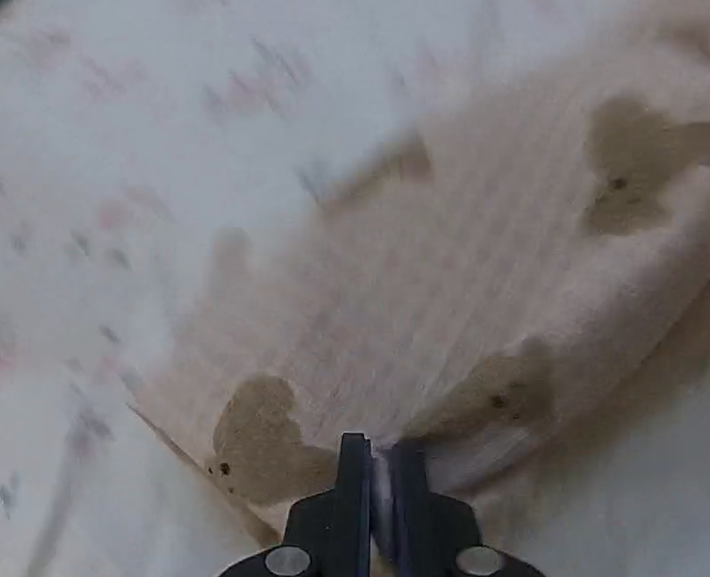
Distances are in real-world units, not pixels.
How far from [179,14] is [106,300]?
7.23 inches

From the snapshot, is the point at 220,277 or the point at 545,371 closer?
the point at 545,371

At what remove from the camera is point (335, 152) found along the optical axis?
23.2 cm

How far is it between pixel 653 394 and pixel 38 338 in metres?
0.26

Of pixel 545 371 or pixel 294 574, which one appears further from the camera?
pixel 545 371

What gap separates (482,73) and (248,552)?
22.1cm

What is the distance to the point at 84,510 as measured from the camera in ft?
0.63

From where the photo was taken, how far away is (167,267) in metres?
0.23

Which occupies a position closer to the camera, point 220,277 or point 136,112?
point 220,277

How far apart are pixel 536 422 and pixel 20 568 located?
22.0cm

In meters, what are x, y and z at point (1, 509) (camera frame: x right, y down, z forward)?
(-0.164, 0.099, 0.199)

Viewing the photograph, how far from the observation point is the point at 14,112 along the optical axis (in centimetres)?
29.6

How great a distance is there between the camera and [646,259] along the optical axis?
0.14 metres

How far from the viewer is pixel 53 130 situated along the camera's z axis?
28.0 cm

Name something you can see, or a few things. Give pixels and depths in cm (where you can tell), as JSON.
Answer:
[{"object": "pants", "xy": [549, 243]}, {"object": "floral sheet", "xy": [103, 144], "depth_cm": 26.5}]

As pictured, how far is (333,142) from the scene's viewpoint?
0.770 ft

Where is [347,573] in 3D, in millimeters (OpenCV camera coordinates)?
(-2, 47, 82)

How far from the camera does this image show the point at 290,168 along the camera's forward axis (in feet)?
0.77
